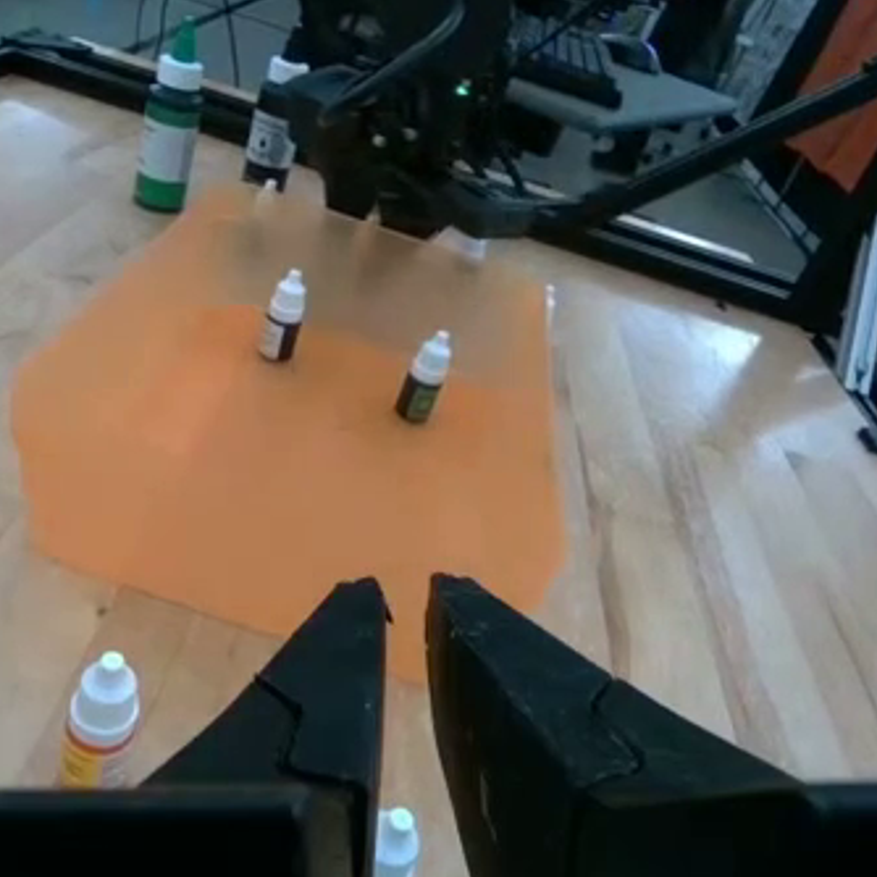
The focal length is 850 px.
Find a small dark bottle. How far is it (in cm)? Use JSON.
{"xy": [269, 153], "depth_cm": 64.1}
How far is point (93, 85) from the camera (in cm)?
73.5
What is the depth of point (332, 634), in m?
0.09
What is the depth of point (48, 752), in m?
0.25
